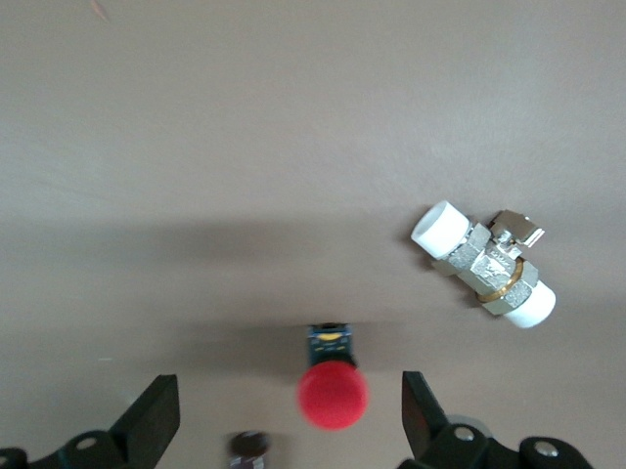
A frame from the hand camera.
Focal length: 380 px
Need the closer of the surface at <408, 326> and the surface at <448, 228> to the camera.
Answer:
The surface at <448, 228>
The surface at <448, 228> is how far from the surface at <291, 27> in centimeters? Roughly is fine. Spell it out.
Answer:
Seventeen centimetres
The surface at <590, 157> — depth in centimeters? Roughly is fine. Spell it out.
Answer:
Twenty-six centimetres
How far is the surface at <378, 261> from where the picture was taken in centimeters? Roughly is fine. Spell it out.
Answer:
Twenty-seven centimetres
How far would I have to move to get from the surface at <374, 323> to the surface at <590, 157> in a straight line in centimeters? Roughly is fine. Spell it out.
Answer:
Nineteen centimetres
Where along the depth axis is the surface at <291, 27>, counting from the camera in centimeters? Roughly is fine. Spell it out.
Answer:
Twenty-five centimetres
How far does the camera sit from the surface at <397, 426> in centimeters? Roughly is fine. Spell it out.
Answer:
Twenty-eight centimetres
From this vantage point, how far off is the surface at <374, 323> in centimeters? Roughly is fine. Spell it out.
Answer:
Twenty-eight centimetres
